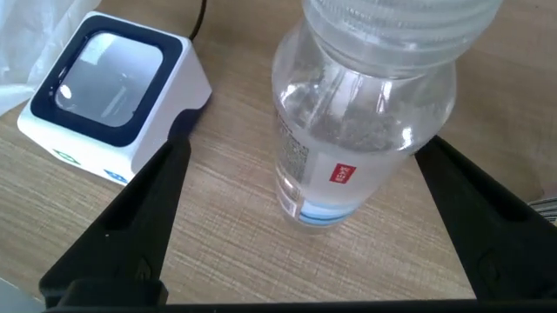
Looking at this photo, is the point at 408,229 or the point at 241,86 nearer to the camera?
the point at 408,229

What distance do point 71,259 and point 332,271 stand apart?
0.178 m

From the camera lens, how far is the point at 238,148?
0.247 metres

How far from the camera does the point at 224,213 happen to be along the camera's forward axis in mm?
225

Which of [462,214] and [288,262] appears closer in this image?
[462,214]

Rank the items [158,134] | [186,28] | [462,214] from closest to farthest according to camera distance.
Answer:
[462,214]
[158,134]
[186,28]

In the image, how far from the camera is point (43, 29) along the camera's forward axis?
24.5 centimetres

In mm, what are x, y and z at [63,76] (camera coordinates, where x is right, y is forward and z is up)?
(-154, 201, 57)

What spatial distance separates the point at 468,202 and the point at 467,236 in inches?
0.42

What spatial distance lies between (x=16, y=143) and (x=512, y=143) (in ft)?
1.430

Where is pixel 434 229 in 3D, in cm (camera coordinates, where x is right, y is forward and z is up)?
(12.2, 22.1, -5.7)

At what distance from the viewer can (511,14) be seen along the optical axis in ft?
1.000

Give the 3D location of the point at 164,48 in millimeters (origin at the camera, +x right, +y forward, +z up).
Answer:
(-81, 201, 76)

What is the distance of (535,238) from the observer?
0.070 metres

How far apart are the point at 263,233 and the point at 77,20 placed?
25.6 centimetres

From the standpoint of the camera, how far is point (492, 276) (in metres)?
0.077

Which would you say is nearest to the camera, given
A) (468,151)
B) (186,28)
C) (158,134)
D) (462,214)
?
(462,214)

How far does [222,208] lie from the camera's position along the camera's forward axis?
0.227m

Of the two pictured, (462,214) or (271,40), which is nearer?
(462,214)

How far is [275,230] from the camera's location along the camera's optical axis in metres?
0.220

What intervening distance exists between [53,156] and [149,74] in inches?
4.97

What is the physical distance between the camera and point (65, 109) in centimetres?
19.4

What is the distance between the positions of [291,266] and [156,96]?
0.504ft
